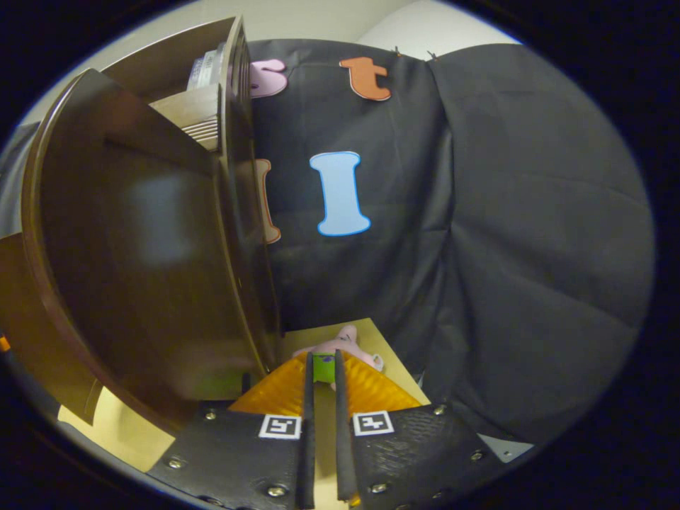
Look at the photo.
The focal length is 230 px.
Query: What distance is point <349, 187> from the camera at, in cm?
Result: About 67.1 centimetres.
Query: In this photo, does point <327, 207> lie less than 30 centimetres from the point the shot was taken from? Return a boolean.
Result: False
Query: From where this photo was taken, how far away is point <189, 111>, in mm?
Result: About 201 millimetres.
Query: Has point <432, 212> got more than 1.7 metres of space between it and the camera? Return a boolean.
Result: False
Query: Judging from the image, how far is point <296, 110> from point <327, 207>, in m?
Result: About 0.379 metres.
